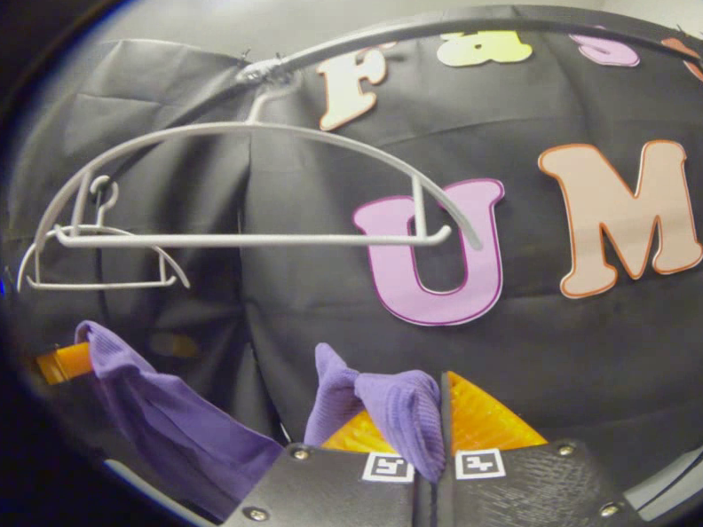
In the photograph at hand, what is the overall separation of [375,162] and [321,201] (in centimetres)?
15.1

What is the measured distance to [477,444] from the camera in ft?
0.229

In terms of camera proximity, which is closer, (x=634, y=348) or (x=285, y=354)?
(x=634, y=348)

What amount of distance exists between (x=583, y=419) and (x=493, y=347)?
27.1 cm

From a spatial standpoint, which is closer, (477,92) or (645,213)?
(645,213)

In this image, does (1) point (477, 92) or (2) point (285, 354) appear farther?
(2) point (285, 354)

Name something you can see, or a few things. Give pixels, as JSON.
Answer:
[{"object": "rail", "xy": [482, 20]}, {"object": "purple garment", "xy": [393, 405]}]

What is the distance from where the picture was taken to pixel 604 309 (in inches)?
13.03

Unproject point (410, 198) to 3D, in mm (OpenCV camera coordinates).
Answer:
(109, -142, 519)

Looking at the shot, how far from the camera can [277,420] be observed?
2.067 ft

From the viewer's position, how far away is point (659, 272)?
0.270 meters

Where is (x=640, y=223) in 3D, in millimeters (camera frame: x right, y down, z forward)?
(478, -79, 285)

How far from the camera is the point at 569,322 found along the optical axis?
0.365 m

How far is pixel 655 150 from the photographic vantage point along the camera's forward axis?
0.815 ft

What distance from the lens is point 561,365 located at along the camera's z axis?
366 mm

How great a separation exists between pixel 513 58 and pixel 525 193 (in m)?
0.415

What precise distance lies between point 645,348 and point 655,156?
426mm

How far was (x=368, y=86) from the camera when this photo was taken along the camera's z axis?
585 millimetres
